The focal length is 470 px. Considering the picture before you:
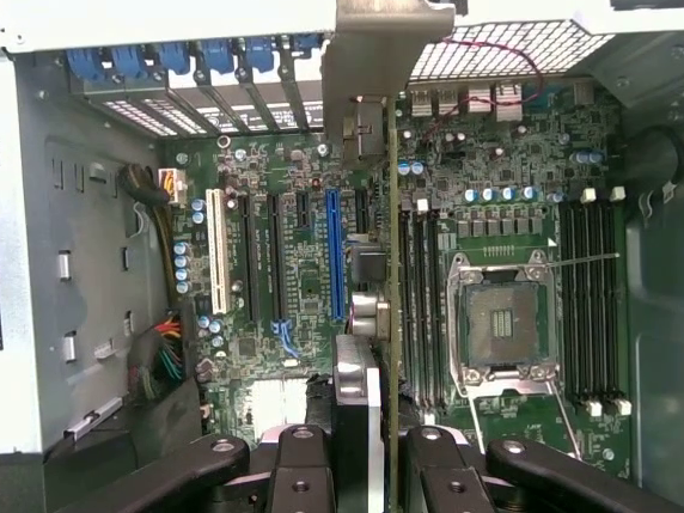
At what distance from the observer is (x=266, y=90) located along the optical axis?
243 mm

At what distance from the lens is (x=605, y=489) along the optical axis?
8.5 cm

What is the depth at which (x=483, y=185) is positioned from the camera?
1.094 ft

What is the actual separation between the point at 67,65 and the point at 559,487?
255 mm

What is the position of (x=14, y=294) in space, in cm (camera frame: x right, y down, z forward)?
(-13.5, 1.6, 19.0)

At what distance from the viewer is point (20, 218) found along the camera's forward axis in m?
0.19

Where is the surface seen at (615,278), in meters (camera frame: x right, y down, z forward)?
(0.193, 0.015, 0.333)

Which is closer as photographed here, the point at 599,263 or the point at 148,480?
the point at 148,480

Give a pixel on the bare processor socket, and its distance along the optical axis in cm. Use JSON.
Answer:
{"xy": [505, 321], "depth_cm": 33.6}

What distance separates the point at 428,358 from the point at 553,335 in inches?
3.54

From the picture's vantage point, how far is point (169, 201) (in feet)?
1.01

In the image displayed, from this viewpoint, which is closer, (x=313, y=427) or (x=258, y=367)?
(x=313, y=427)

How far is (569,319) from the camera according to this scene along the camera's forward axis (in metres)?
0.34

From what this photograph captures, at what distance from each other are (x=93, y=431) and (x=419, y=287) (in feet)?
0.71

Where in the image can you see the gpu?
(391,307)

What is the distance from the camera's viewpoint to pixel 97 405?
0.24m

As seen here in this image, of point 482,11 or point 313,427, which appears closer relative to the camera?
point 313,427

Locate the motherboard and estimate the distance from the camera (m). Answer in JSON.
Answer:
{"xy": [300, 273], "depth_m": 0.336}

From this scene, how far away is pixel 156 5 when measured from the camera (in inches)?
7.16

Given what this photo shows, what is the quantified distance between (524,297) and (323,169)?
169 millimetres
